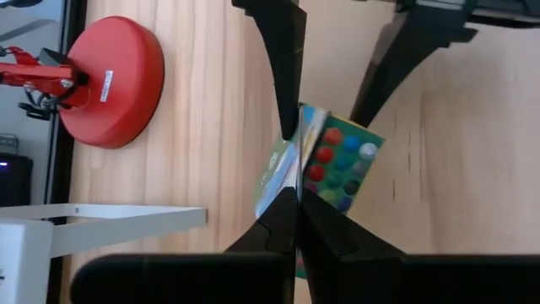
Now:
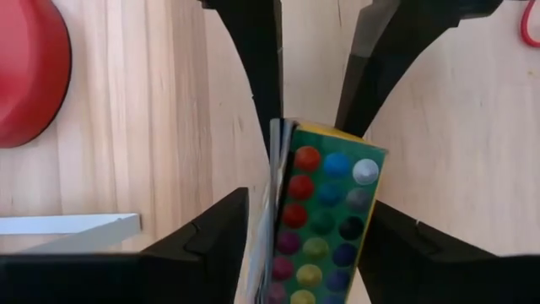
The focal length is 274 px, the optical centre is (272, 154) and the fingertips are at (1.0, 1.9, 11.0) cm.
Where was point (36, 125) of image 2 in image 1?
[134, 130]
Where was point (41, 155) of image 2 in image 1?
[134, 155]
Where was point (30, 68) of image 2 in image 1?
[135, 87]
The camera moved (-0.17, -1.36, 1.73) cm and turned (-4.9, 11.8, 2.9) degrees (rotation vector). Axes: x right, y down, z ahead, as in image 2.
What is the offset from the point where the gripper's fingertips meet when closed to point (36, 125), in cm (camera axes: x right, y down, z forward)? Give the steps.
Same point in image 1: (134, 130)
Lens distortion: small, but there's too little parallax to triangulate reliably
Depth ≈ 22.8 cm
Right of the camera ≈ -19.9 cm
Down from the camera ≈ -2.5 cm
Offset = (right, down, depth) - fingertips = (-19.9, -2.5, 22.8) - (1.0, 1.9, 11.0) = (-20.9, -4.4, 11.8) cm
Between the fingers? no
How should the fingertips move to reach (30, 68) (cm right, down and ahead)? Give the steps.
Same point in image 1: (135, 87)
Lens distortion: small, but there's too little parallax to triangulate reliably
Depth ≈ 20.9 cm
Right of the camera ≈ -18.7 cm
Down from the camera ≈ -6.6 cm
Offset = (right, down, depth) - fingertips = (-18.7, -6.6, 20.9) - (1.0, 1.9, 11.0) = (-19.7, -8.5, 9.9) cm
Between the fingers? no
